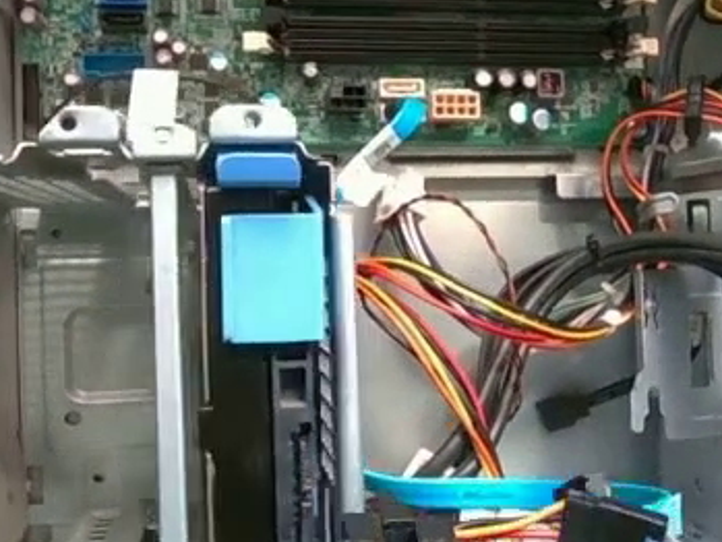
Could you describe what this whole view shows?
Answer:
This looks like the inside of an opened computer case, with part of a green circuit board along the top. A dark bay with blue plastic parts stands left of centre beside bare metal panels. Bundles of colourful and black cables run across the right side.
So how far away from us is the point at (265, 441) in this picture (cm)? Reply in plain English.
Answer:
Estimated at 17.2 cm.
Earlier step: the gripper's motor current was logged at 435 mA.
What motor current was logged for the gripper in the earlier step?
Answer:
The gripper's motor current was logged at 435 mA.
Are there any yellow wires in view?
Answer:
Yes, there are yellow wires among the cables.
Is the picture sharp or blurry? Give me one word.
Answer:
Blurry
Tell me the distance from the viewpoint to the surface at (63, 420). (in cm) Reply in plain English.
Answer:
Depth: 30.8 cm.
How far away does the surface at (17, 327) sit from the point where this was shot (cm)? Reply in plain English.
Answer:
Estimated at 30.0 cm.
